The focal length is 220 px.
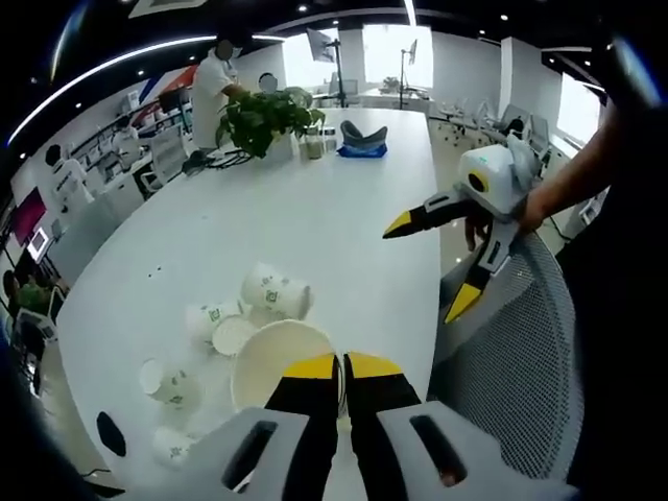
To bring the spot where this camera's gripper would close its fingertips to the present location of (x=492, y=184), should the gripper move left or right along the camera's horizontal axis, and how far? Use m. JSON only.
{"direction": "right", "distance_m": 0.149}

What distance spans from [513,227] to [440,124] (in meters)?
4.894

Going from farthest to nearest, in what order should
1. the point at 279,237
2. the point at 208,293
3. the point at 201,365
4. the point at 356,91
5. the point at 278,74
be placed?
the point at 278,74, the point at 356,91, the point at 279,237, the point at 208,293, the point at 201,365

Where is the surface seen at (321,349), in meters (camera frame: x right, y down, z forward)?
(-0.010, 0.058, 0.118)

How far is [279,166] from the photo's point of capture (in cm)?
74.1

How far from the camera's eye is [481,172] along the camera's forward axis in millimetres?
171

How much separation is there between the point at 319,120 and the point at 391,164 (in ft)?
1.011

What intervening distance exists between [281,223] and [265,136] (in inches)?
15.21

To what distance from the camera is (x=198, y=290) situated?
14.20 inches

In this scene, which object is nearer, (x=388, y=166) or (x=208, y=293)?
(x=208, y=293)

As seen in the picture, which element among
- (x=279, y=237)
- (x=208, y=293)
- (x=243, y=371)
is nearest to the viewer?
(x=243, y=371)

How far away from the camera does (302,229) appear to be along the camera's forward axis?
467mm

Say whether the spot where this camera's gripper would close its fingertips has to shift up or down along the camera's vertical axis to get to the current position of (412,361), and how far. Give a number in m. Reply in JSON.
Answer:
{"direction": "down", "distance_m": 0.099}

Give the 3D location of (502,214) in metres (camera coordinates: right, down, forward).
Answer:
(0.172, -0.037, 0.183)

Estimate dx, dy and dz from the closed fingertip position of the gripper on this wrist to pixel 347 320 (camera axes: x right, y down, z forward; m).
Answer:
(0.015, 0.054, 0.185)

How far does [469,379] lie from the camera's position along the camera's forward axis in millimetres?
227

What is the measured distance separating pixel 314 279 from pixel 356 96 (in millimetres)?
3662

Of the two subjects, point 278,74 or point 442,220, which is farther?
point 278,74

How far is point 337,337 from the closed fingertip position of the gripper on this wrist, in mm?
182

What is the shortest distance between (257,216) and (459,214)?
1.466 ft

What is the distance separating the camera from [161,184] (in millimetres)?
1630

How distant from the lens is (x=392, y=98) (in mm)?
2675

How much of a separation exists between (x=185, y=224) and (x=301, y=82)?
5169mm

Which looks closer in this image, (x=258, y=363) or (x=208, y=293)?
(x=258, y=363)

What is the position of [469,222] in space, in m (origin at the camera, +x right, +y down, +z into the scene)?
(0.176, -0.036, 0.259)

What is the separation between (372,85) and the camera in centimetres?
408.2

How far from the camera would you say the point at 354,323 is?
1.005ft
